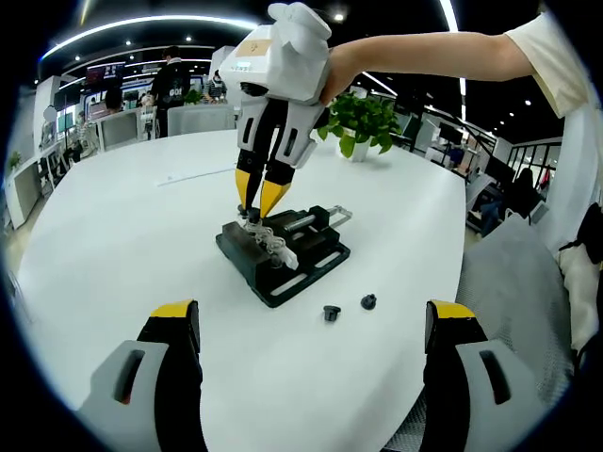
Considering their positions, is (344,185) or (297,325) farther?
(344,185)

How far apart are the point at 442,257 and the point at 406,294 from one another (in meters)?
0.159

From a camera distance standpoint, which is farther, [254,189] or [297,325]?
[254,189]

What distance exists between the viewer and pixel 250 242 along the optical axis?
0.219 meters

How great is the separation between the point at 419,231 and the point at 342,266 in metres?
0.245

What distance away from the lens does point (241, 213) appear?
238mm

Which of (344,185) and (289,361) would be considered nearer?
(289,361)

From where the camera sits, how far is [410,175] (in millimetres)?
839

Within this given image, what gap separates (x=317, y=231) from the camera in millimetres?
297

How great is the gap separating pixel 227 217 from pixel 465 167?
5.142m

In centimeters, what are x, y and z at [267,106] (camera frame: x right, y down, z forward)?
(-4.0, -10.7, 16.7)

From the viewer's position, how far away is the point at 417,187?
694 millimetres

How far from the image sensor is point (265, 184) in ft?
0.640

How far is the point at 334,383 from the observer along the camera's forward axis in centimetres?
13.3

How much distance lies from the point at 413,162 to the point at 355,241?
1181 millimetres

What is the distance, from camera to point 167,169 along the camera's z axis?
1.517ft

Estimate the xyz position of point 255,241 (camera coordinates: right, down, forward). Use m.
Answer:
(-0.061, 0.027, 0.222)

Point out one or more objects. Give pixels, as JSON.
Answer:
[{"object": "round white table", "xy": [114, 246]}]
